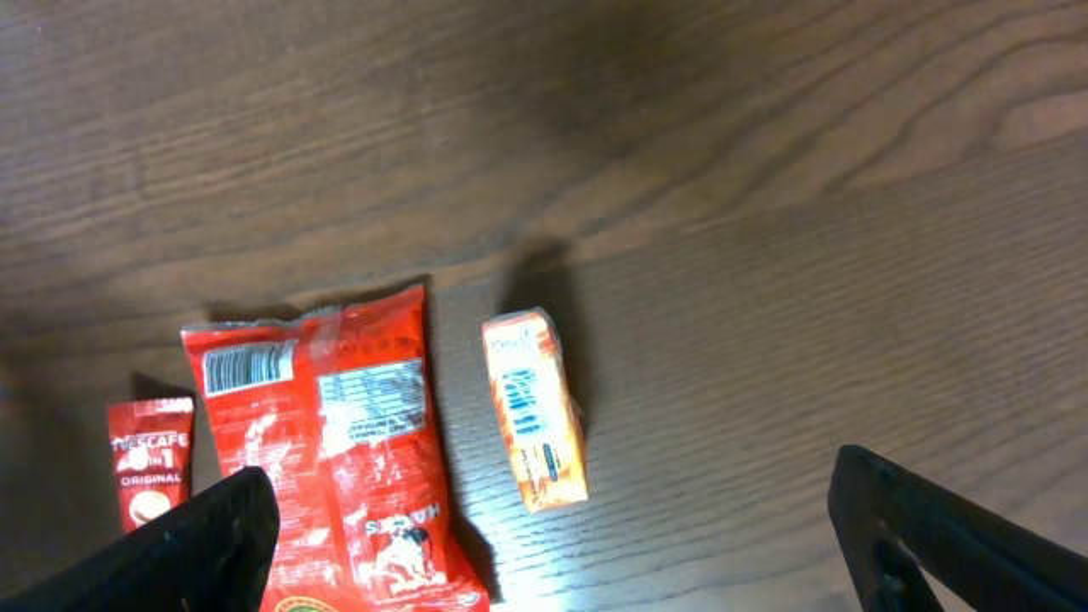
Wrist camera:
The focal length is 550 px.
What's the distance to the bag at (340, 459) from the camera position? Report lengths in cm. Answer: 23.4 centimeters or so.
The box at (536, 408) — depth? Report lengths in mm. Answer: About 208 millimeters from the camera.
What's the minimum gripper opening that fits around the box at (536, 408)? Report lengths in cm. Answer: Probably around 2.8 centimeters.
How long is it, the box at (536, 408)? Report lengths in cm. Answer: Around 7.6 centimeters long.
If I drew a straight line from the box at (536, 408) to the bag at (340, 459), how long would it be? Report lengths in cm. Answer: Looks like 9.1 centimeters.
